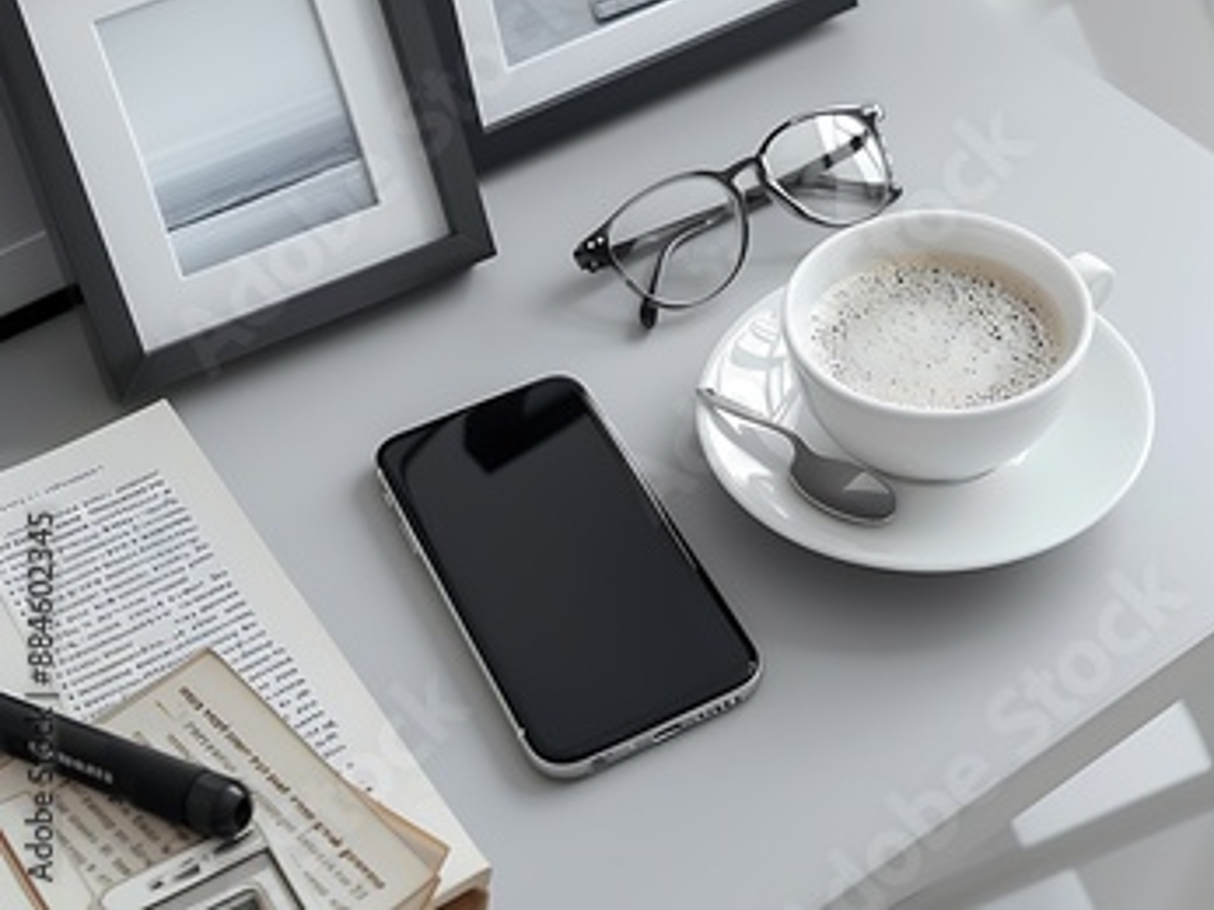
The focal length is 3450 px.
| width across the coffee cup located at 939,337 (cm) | 10 |
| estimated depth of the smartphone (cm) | 112 |
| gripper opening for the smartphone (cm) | 8 |
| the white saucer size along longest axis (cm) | 14 |
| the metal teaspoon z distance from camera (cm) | 113 |
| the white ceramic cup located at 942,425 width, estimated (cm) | 11 |
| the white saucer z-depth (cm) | 113 |
